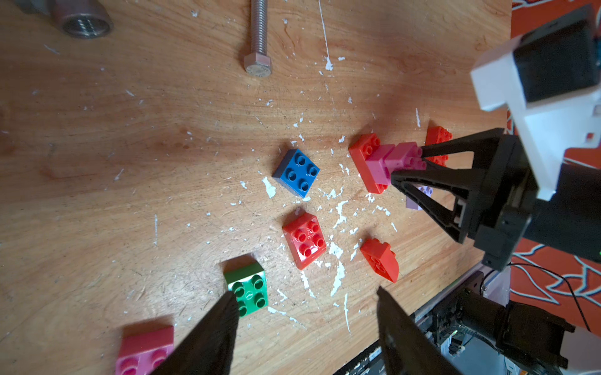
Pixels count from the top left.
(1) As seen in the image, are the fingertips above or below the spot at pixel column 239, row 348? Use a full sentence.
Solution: In the image, the fingertips are above the spot at pixel column 239, row 348.
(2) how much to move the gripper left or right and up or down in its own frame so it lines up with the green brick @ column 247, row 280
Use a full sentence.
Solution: In the gripper frame, pointing the fingers straight at the green brick @ column 247, row 280 calls for a shift of 47 millimetres left and 60 millimetres down.
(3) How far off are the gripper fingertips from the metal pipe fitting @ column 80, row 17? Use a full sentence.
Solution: Right now, the metal pipe fitting @ column 80, row 17 is 184 millimetres from the gripper tips.
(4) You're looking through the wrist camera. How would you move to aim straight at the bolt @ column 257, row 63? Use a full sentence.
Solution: Centering the claw on the bolt @ column 257, row 63 means moving it 36 millimetres left and 91 millimetres up.
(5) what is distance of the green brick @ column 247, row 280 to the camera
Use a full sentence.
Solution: From the viewpoint of this photo, the green brick @ column 247, row 280 is 176 millimetres away.
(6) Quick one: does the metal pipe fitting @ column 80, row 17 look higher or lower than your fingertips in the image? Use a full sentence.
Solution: In the image, the metal pipe fitting @ column 80, row 17 appears higher than the fingertips.
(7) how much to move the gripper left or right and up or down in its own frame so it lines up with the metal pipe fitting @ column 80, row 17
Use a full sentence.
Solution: To center the metal pipe fitting @ column 80, row 17 on the tool axis, the gripper moves 123 millimetres left and 112 millimetres up.
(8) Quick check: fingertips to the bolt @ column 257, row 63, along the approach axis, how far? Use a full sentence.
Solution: Measured along the approach axis, the fingertips are short of the bolt @ column 257, row 63 by 127 millimetres.
